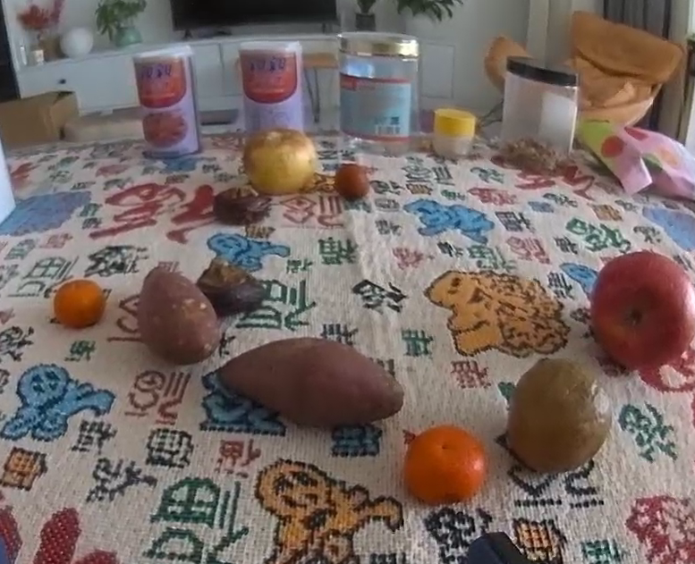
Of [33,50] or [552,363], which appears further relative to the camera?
[33,50]

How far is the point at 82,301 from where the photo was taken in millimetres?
297

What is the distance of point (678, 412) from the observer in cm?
26.9

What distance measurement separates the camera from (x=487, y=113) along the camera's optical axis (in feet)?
9.766

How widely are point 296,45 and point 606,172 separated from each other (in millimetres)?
374

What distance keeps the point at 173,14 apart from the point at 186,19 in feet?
0.238

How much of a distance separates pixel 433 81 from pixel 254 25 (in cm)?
97.3

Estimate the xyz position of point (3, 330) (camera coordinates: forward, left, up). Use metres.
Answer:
(0.300, 0.216, -0.025)

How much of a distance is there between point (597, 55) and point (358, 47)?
85.00 inches

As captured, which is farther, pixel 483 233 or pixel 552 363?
pixel 483 233

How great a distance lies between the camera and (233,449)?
23.2 cm

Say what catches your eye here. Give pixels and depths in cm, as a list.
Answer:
- long sweet potato (312,383): 23.0 cm
- yellow apple (281,162): 45.5 cm
- brownish pear (560,416): 21.0 cm

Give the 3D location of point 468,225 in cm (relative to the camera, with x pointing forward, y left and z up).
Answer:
(44.3, -9.9, 4.7)

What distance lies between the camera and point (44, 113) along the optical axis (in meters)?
2.434

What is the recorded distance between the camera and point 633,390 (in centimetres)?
28.3

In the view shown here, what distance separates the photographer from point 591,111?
173.2cm

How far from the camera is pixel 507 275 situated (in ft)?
1.234

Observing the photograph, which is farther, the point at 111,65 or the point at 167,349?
the point at 111,65
